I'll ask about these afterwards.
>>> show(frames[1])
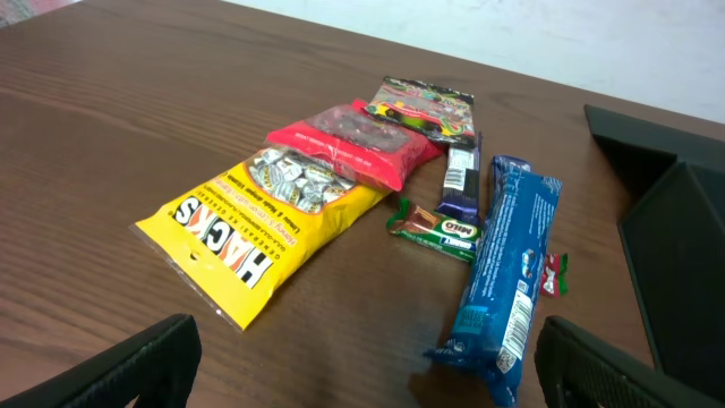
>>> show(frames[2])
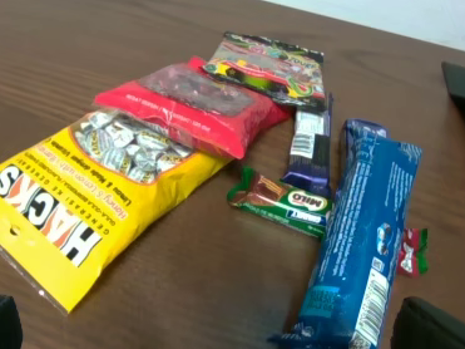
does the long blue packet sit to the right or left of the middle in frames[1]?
Right.
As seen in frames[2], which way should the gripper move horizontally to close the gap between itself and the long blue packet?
Right.
